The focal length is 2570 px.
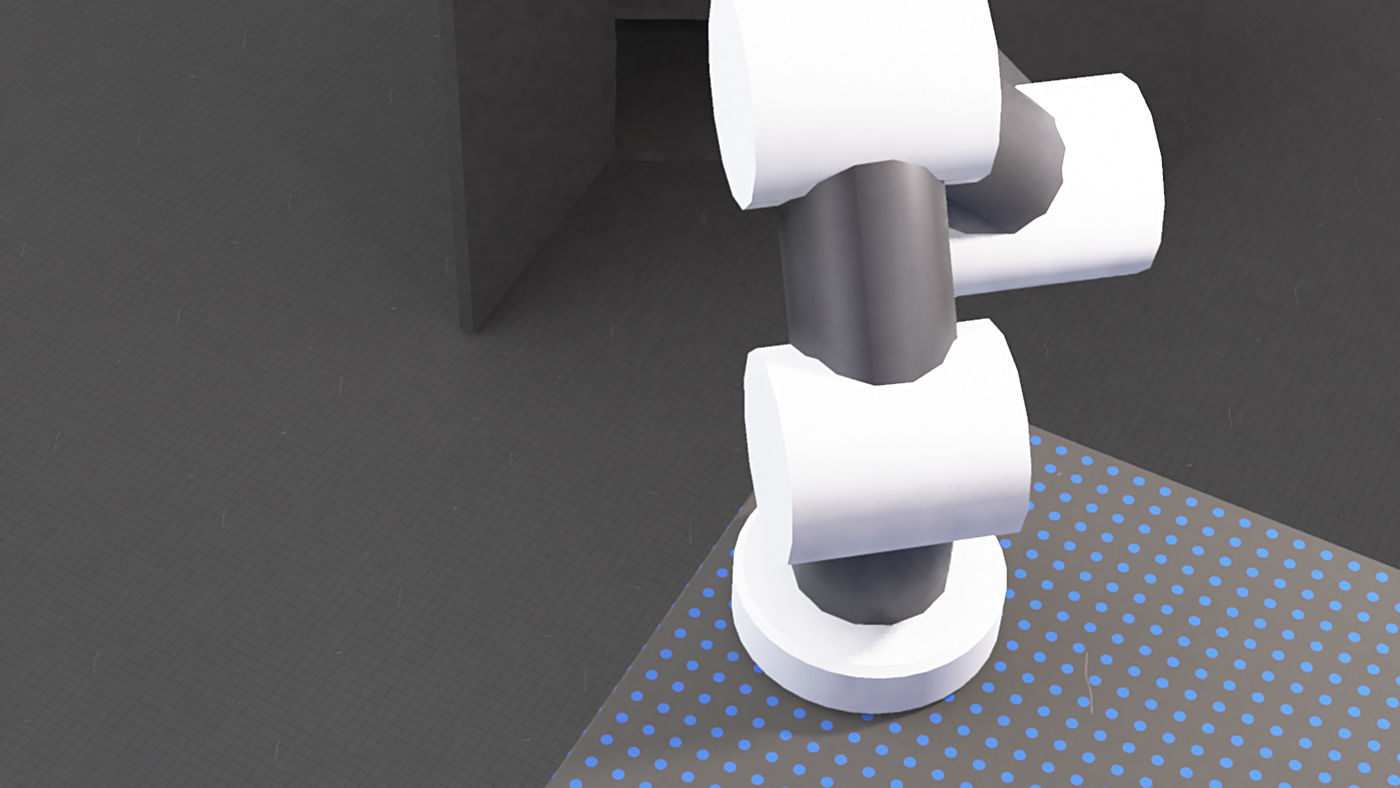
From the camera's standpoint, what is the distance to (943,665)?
116.7 cm

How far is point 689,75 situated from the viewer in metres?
2.613

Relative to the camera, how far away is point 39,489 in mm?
2229

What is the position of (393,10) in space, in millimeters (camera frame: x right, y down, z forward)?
(-321, -402, 2692)

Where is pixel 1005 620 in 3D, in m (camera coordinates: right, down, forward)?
(0.146, 0.108, 1.224)

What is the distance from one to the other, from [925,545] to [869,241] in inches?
5.51

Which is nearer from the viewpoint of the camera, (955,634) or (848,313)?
(848,313)

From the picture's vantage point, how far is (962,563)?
1203mm

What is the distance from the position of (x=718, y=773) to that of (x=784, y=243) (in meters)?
0.243

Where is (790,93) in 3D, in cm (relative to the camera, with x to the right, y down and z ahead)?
(3.7, -12.4, 106.0)

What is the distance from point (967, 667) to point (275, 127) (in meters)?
1.533

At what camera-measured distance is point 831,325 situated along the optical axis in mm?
1098

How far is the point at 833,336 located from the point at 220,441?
126.9 centimetres

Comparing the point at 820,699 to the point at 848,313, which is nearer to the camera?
the point at 848,313

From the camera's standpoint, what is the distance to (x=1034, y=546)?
1.256 meters

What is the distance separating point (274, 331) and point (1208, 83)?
3.246ft

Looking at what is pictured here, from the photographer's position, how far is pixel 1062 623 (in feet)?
4.015

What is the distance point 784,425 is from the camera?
108.7 centimetres

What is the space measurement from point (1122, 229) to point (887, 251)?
173 millimetres

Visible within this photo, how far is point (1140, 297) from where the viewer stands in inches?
95.30
